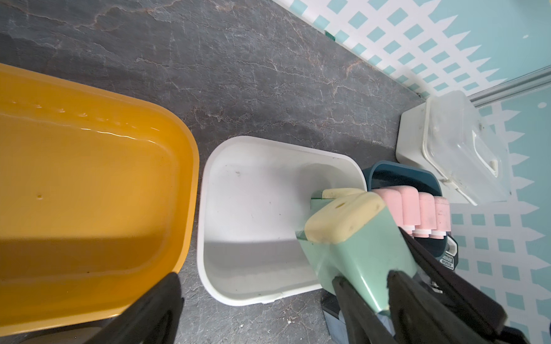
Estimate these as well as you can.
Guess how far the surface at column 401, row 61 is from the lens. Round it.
52 centimetres

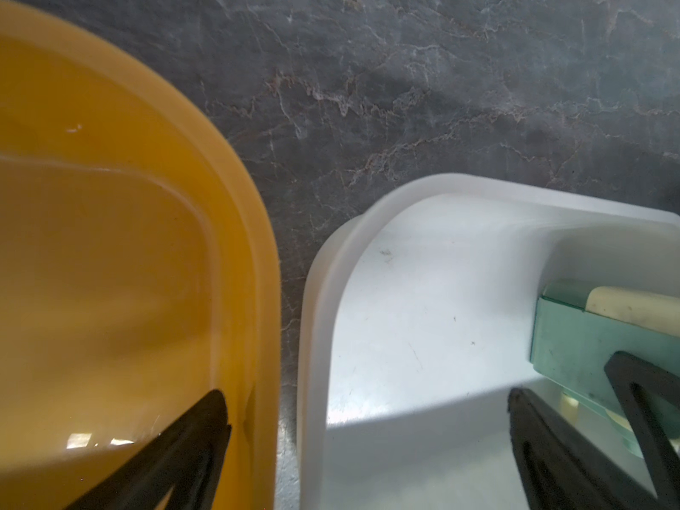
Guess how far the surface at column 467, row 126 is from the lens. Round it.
17 centimetres

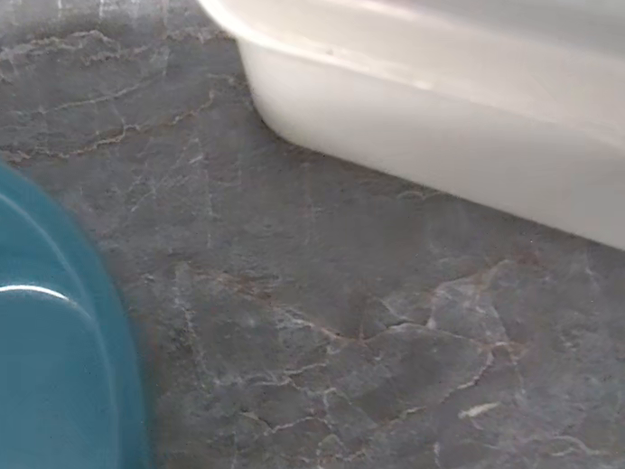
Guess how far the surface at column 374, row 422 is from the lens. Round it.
16 centimetres

